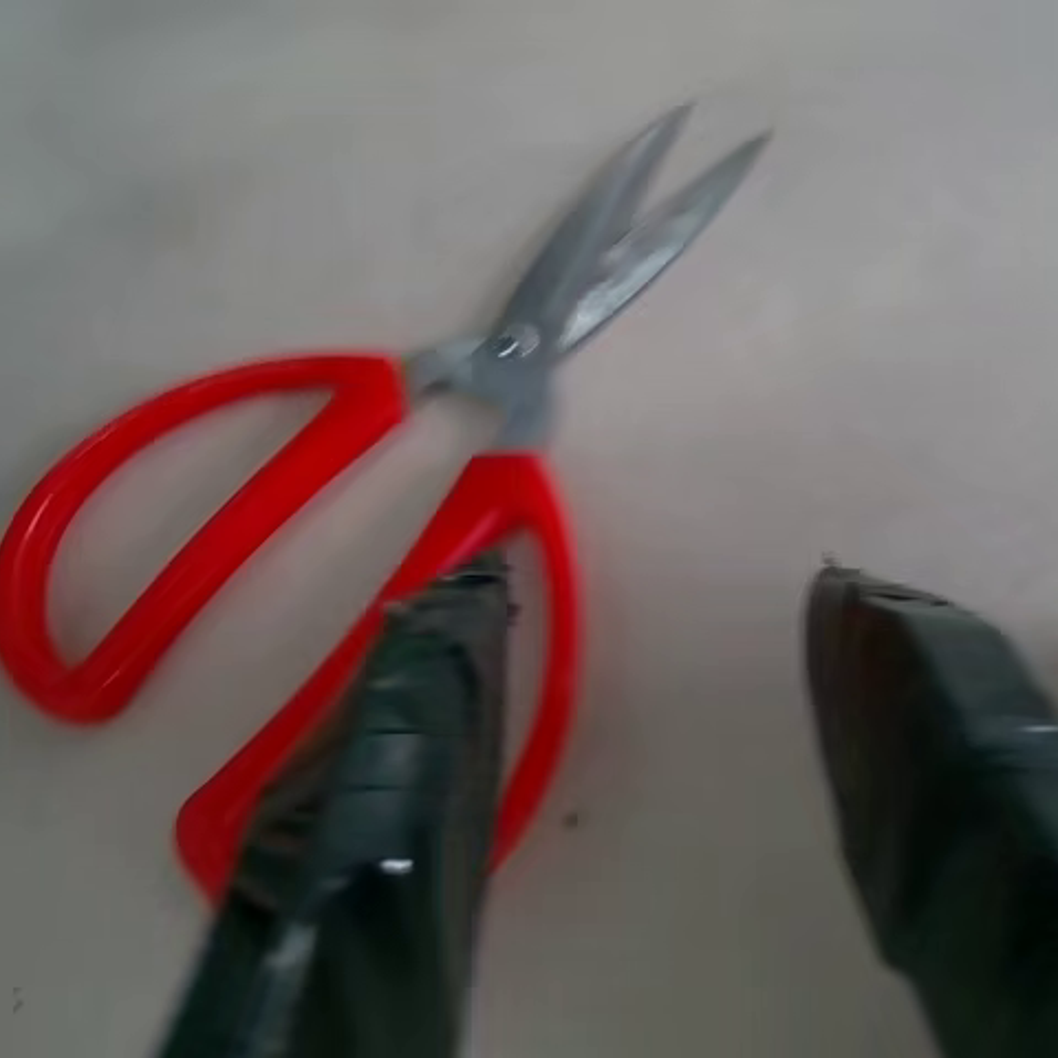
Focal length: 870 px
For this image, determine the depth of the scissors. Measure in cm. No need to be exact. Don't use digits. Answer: sixteen centimetres
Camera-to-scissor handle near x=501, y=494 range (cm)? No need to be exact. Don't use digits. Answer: fourteen centimetres
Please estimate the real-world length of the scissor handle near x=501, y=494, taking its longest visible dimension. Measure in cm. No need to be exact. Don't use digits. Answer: seven centimetres
